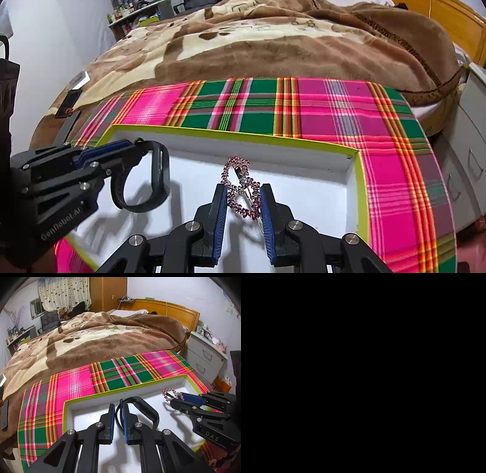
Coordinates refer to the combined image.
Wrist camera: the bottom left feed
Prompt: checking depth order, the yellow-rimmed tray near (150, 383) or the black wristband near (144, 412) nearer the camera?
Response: the black wristband

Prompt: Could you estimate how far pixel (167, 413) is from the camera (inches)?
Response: 6.2 inches

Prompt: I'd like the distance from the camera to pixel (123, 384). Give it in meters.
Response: 0.210 meters

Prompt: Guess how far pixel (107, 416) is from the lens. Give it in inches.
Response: 3.5 inches

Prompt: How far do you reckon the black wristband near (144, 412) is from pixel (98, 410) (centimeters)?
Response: 8.4 centimeters

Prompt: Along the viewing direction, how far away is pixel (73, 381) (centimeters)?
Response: 21.4 centimeters

